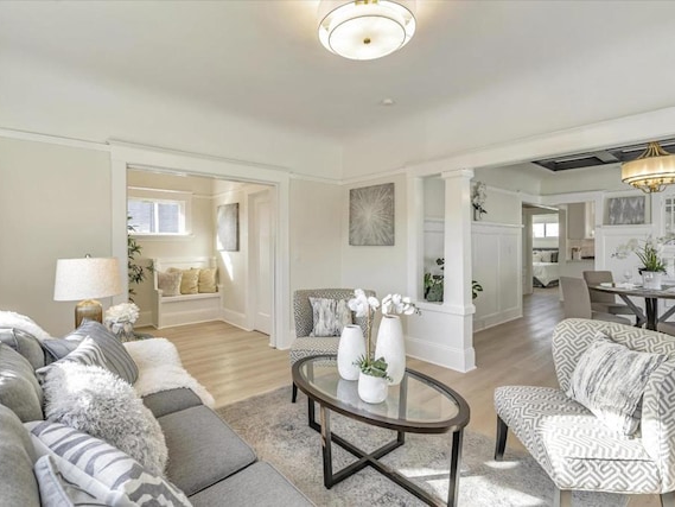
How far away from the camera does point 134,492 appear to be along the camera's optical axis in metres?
0.73

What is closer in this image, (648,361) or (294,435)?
(648,361)

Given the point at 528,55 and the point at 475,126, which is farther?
the point at 475,126

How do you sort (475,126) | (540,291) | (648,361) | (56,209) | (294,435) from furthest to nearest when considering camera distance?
(540,291), (475,126), (56,209), (294,435), (648,361)

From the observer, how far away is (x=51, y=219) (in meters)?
2.82

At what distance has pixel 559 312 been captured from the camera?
6.61 meters

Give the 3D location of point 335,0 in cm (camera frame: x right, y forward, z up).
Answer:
(-1, 184, 130)

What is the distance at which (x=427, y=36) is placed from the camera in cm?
241

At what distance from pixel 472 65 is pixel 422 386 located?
243cm

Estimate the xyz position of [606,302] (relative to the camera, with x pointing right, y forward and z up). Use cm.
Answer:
(346, 464, -63)

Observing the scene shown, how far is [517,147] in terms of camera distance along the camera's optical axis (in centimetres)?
318

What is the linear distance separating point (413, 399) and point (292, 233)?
9.46ft

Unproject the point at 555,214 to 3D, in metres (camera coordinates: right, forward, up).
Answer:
(6.36, 10.51, 1.14)

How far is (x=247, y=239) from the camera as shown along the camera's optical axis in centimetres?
537

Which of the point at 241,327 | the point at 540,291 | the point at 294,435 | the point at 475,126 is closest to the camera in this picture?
the point at 294,435

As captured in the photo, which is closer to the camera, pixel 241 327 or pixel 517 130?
pixel 517 130

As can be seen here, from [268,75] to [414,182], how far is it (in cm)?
190

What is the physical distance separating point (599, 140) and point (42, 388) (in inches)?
142

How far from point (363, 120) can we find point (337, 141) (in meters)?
0.79

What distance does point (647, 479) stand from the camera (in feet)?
4.77

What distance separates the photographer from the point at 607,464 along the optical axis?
1459 mm

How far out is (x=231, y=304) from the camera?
5.73m

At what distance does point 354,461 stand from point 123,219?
273 centimetres
